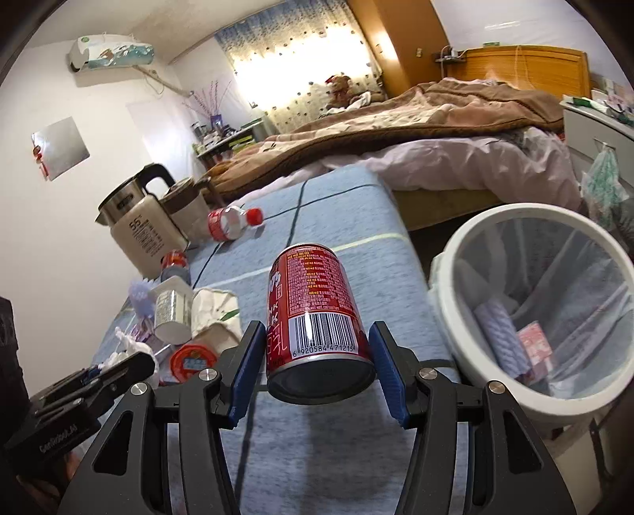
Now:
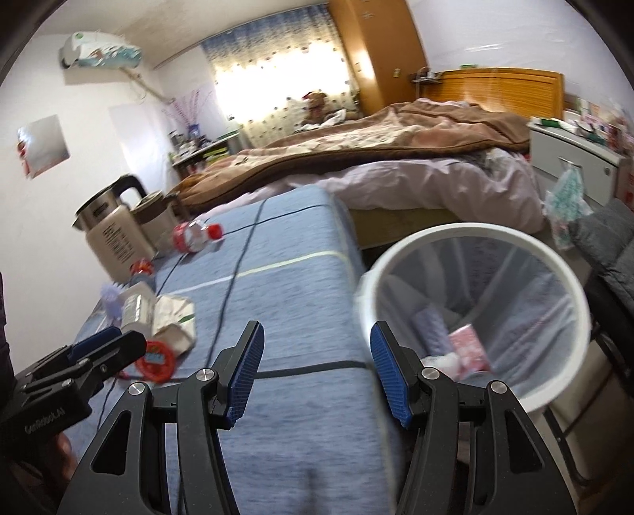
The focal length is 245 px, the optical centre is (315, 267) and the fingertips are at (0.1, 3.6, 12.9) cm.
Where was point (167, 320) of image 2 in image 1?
[208, 318]
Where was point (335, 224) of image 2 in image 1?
[388, 204]
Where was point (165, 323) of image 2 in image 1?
[207, 322]
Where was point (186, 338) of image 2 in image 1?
[232, 339]
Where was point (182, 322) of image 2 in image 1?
[226, 320]
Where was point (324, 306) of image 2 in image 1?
[398, 295]
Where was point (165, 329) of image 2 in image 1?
[208, 330]
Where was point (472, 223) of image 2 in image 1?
[532, 204]
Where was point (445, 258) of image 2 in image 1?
[508, 241]
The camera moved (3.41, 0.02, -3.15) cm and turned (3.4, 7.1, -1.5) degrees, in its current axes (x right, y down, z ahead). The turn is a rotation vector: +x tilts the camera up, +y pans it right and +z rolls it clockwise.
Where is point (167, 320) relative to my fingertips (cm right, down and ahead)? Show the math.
Match in image 1: (208, 318)
Lens distortion: too large to triangulate
Depth ≈ 22.9 cm
Right of the camera ≈ -16.3 cm
Down from the camera ≈ 5.8 cm
Offset = (right, down, depth) − fingertips = (-16.3, 5.8, 22.9) − (0.1, 3.6, 12.9) = (-16.4, 2.2, 10.0) cm
Between the fingers? no
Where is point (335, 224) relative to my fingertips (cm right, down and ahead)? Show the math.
Match in image 1: (388, 204)
Lens distortion: too large to triangulate
Depth ≈ 37.4 cm
Right of the camera = (x − centre x) × depth / focal length = (335 − 315) × 37.4 / 245 = 3.1 cm
Down from the camera = (y − centre y) × depth / focal length = (224 − 267) × 37.4 / 245 = -6.6 cm
Offset = (right, down, depth) − fingertips = (3.1, -6.6, 37.4) − (0.1, 3.6, 12.9) = (3.0, -10.2, 24.5) cm
Between the fingers? no
